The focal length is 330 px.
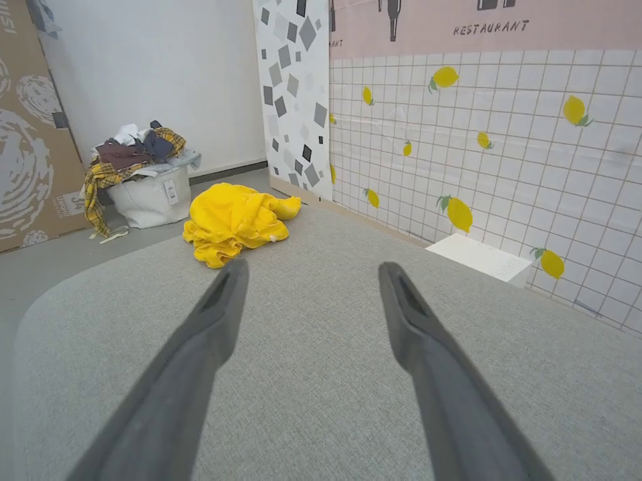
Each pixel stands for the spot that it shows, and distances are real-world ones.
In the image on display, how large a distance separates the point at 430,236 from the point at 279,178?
923 millimetres

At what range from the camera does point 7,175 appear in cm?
123.7

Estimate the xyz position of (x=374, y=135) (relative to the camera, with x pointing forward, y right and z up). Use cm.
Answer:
(114.2, 18.2, 36.2)

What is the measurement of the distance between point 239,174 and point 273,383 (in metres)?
1.982

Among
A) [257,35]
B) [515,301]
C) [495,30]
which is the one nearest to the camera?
[515,301]

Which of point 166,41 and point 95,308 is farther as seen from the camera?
point 166,41

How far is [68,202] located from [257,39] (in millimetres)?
1143

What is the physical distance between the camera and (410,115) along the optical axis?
3.302 feet

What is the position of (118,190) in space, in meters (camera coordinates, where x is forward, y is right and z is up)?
(1.378, -0.884, 0.218)

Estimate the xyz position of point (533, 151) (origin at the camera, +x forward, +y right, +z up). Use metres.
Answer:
(0.784, 0.492, 0.207)

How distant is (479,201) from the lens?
0.927 metres

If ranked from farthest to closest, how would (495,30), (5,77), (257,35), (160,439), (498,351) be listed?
1. (257,35)
2. (5,77)
3. (495,30)
4. (498,351)
5. (160,439)

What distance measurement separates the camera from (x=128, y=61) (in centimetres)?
153.0

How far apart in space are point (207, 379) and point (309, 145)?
1426mm

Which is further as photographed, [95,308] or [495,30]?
[495,30]

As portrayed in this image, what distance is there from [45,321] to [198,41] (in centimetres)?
175.3

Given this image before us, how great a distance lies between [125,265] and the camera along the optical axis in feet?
1.651

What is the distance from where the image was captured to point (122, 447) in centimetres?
5.9

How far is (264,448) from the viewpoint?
239 mm

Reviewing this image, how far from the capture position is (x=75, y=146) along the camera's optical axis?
1.339 meters

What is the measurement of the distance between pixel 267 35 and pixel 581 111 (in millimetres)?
1225

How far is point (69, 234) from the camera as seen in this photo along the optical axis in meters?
1.485

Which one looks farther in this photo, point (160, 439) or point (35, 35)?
point (35, 35)
